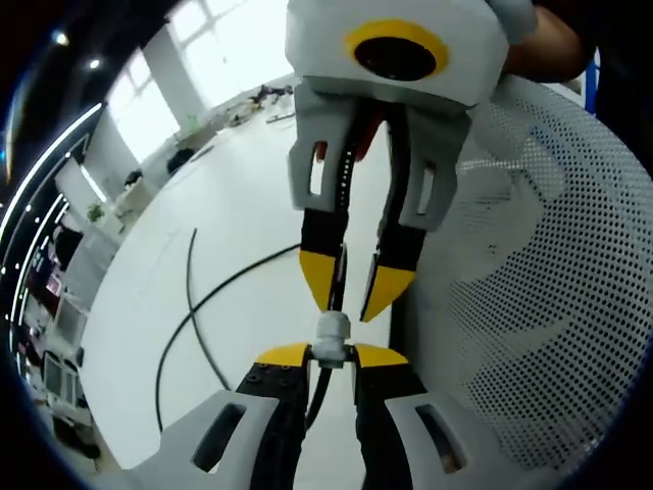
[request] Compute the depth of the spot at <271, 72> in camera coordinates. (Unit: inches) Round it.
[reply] 61 inches
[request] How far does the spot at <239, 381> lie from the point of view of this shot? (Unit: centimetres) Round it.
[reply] 21 centimetres
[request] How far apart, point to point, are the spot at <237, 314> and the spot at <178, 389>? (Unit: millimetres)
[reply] 170 millimetres
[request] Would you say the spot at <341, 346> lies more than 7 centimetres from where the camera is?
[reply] yep
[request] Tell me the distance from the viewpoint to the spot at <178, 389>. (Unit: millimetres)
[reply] 215 millimetres
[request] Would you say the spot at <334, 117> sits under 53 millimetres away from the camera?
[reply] nope
